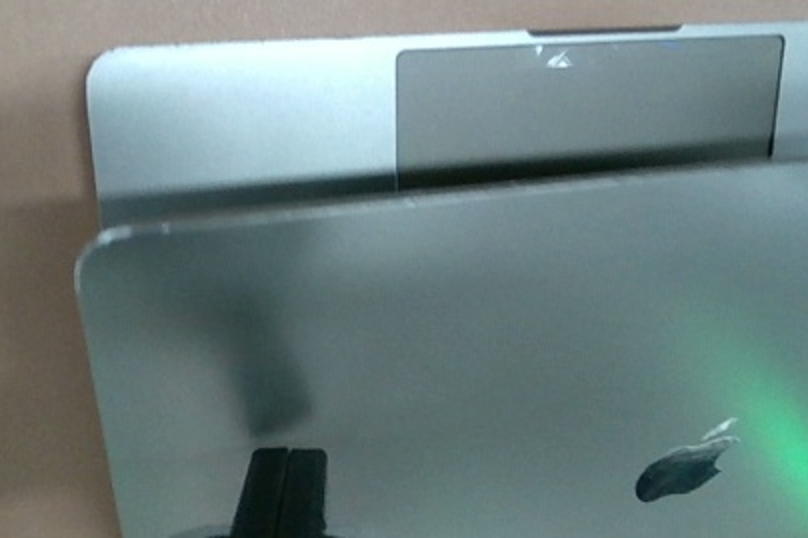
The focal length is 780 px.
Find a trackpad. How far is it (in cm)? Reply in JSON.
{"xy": [593, 103], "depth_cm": 23.9}
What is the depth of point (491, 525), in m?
0.230
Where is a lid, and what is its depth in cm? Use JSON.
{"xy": [493, 351], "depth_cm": 19.3}
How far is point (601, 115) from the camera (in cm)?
24.1
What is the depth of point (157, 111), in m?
0.205
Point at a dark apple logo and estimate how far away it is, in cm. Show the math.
Pixel: (685, 467)
Opposite edges: (636, 496), (736, 441)
Size in pixels = √((736 − 636)² + (496 − 441)²) = 114 px
True size ≈ 3.7 cm
Distance from the camera = focal length × true size / size in pixels = 780 × 3.7 / 114 = 25.3 cm
